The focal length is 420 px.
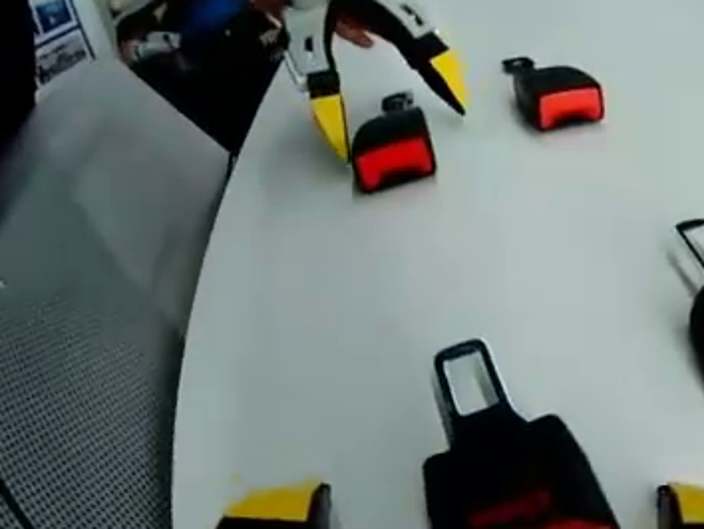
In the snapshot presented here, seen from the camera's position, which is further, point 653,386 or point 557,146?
point 557,146

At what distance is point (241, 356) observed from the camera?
0.210 m

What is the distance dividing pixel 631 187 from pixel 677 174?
33 millimetres

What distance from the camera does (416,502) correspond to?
0.126 m

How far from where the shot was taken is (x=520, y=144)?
0.813 ft

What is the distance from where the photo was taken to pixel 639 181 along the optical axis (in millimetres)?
186

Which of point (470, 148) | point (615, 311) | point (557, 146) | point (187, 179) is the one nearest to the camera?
point (615, 311)

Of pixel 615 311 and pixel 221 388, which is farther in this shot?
pixel 221 388

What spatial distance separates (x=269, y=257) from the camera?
0.261 metres

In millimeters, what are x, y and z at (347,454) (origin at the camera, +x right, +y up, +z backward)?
(-5, -71, -150)

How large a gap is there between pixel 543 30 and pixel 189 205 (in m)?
0.432

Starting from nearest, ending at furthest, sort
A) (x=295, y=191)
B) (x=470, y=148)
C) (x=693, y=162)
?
(x=693, y=162), (x=470, y=148), (x=295, y=191)

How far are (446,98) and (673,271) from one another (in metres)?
0.203

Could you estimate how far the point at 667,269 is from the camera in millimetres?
143

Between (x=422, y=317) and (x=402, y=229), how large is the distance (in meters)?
0.064

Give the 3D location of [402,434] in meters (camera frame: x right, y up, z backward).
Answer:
(0.017, -0.062, -0.146)

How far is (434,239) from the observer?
0.697ft

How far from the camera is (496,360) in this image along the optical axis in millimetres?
151

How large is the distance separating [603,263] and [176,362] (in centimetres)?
24.5

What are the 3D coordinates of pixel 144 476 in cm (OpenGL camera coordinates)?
(-11.4, -9.9, -17.6)

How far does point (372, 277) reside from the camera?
0.211 m

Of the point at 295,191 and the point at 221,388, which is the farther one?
the point at 295,191

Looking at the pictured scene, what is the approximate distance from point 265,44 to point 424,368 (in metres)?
1.204
